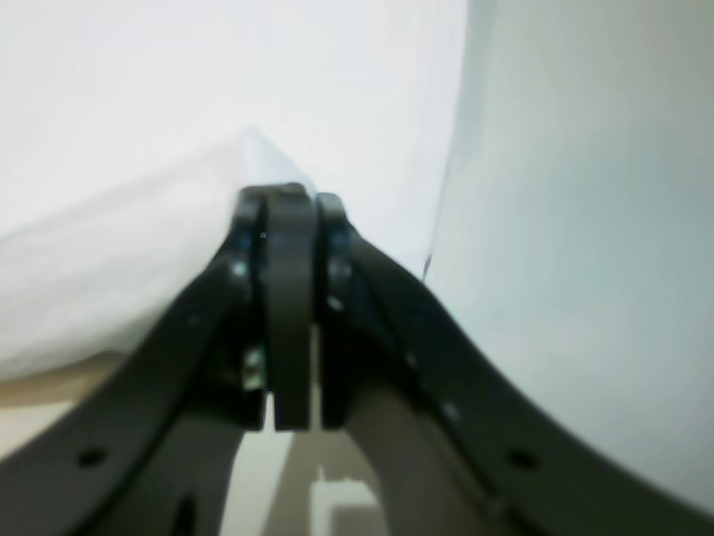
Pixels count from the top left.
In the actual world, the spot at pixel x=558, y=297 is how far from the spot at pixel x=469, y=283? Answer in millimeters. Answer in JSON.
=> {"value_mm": 31}
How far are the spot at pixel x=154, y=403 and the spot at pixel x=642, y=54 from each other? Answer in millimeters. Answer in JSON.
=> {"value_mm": 215}
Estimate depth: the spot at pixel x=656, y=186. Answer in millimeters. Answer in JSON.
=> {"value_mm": 202}
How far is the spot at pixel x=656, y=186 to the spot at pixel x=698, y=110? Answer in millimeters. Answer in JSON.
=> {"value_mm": 32}
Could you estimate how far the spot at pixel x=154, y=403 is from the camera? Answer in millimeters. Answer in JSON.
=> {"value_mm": 68}
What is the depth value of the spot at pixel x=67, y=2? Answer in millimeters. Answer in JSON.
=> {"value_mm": 222}
